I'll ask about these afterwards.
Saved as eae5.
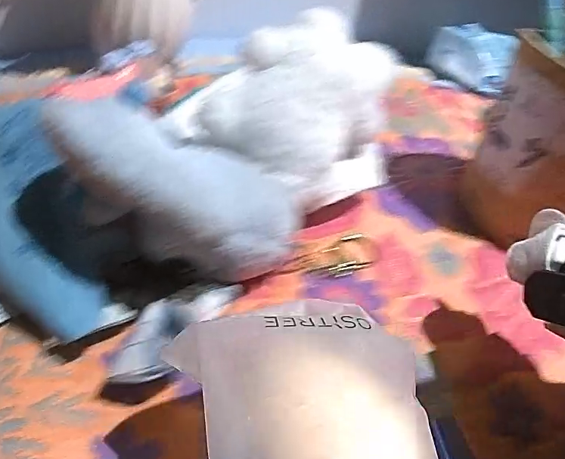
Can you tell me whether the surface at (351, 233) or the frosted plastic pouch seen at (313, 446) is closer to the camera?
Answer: frosted plastic pouch seen at (313, 446)
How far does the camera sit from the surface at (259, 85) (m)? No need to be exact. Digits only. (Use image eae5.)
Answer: 0.21
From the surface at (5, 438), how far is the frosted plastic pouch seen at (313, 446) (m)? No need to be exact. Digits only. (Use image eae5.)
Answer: 0.13
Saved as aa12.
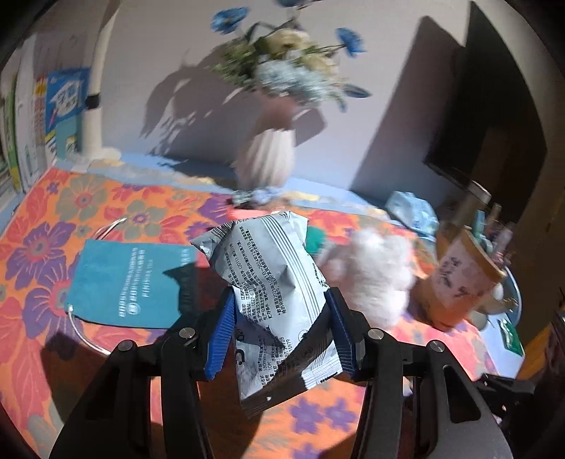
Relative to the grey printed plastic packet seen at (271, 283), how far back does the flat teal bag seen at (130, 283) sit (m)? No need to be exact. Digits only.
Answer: 0.04
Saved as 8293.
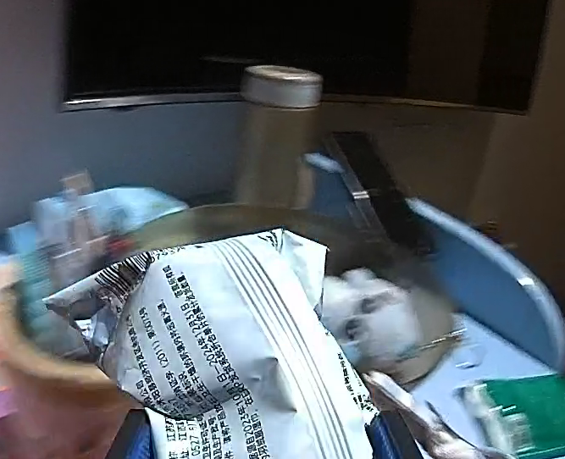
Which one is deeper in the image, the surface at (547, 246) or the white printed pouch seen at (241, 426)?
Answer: surface at (547, 246)
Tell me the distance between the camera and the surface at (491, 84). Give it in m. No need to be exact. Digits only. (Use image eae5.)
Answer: 0.45
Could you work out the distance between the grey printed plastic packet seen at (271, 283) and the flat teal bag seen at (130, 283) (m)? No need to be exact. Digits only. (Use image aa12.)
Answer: 0.13
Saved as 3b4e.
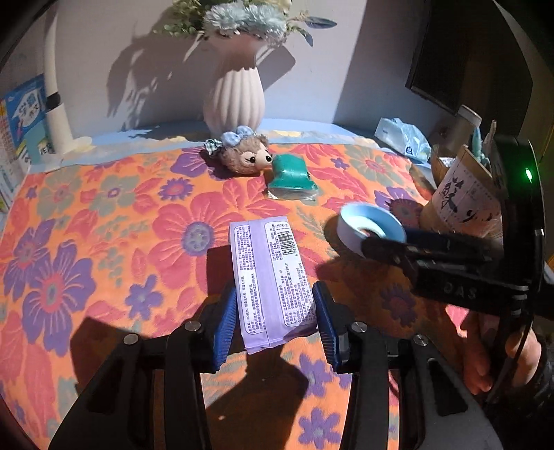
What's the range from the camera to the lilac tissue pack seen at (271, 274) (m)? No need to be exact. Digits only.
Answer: 0.12
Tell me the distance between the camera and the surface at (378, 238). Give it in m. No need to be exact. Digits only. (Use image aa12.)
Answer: 0.18
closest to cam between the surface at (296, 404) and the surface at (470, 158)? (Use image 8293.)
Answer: surface at (296, 404)
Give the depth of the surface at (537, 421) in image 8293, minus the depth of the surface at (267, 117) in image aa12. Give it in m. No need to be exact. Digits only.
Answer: 0.08
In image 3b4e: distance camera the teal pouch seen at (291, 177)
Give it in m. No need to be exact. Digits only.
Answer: 0.22
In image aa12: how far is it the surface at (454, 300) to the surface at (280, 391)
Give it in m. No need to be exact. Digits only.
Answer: 0.24
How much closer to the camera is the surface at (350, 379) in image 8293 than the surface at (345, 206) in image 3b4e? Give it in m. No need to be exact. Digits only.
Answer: 0.08
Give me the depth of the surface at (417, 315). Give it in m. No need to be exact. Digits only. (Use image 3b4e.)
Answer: 0.15
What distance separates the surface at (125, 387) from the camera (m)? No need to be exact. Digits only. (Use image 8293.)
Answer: 0.12
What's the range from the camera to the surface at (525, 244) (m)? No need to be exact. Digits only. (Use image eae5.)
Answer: 0.17
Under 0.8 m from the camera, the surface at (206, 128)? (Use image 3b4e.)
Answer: Yes
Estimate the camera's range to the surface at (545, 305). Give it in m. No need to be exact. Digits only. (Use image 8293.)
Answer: 0.47
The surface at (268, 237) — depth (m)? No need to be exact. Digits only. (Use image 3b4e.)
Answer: 0.13
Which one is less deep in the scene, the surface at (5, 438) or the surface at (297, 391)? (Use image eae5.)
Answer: surface at (297, 391)
